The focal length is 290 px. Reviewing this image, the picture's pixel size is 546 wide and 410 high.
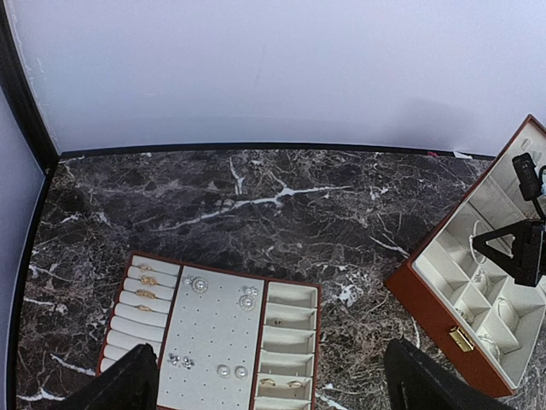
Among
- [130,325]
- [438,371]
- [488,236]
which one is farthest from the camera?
[488,236]

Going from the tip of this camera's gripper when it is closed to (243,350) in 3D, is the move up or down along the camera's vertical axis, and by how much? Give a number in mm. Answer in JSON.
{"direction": "down", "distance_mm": 84}

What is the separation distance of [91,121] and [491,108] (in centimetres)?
75.8

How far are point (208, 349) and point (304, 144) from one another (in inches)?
14.06

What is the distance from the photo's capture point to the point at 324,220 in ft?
1.279

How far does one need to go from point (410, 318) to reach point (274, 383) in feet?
0.632

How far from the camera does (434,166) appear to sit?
1.651ft

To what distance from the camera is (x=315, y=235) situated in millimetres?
374

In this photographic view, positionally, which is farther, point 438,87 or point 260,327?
point 438,87

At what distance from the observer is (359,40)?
0.347 m

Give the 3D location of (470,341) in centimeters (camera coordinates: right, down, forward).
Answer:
(23.1, 15.2, 25.1)

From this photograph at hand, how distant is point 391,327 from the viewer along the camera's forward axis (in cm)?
31.2

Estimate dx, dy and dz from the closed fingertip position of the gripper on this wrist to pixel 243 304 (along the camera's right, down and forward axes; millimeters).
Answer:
(-25, 45, 192)

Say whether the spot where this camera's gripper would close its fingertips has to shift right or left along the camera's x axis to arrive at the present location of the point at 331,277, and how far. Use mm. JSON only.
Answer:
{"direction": "right", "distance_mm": 77}

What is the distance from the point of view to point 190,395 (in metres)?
0.223

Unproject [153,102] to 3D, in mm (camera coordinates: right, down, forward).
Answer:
(-163, -149, 384)

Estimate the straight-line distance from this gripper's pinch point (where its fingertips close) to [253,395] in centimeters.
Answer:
18.5

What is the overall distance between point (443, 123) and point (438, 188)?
0.463ft

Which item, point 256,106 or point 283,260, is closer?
point 283,260

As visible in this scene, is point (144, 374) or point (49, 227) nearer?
point (144, 374)

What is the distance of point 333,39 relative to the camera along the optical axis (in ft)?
1.129

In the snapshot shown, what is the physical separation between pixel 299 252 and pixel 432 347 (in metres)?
0.216

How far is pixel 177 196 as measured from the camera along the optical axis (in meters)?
0.377

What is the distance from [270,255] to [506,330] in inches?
13.84

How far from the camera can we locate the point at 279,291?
0.989 ft

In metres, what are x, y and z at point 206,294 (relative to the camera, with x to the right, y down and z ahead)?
(-0.060, 0.089, 0.285)

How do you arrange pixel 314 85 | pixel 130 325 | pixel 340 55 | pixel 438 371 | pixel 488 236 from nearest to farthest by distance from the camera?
pixel 438 371, pixel 130 325, pixel 488 236, pixel 340 55, pixel 314 85
